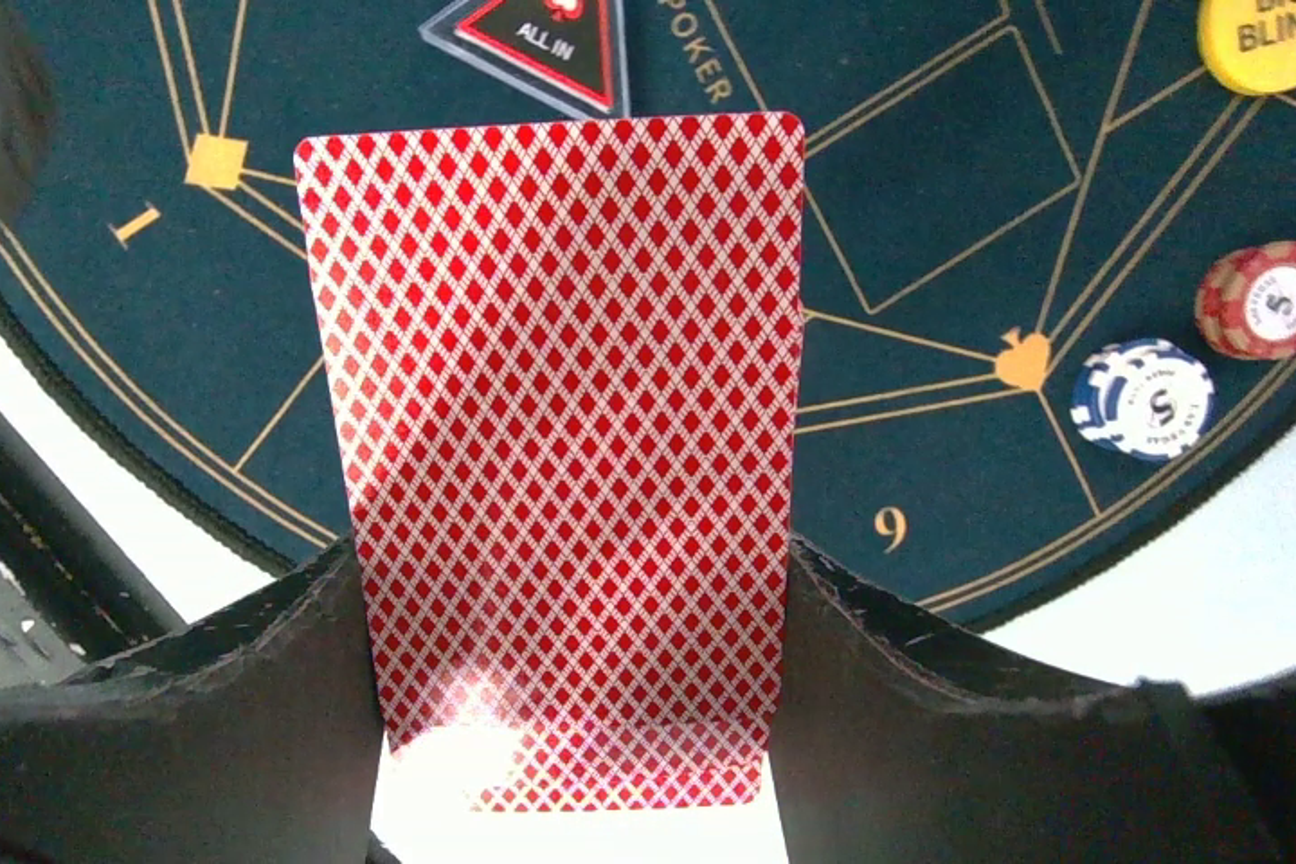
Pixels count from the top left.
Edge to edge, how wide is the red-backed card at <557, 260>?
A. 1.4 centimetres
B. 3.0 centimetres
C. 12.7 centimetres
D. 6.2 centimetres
D
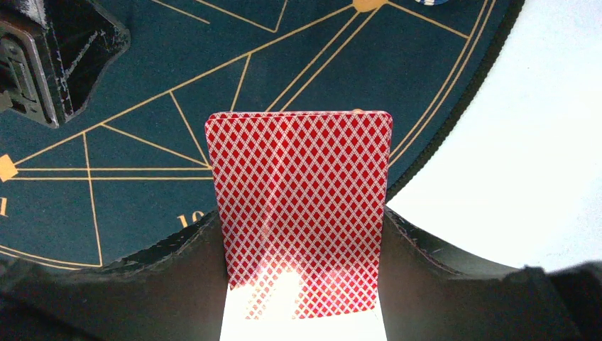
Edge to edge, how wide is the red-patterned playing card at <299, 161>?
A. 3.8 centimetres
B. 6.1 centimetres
B
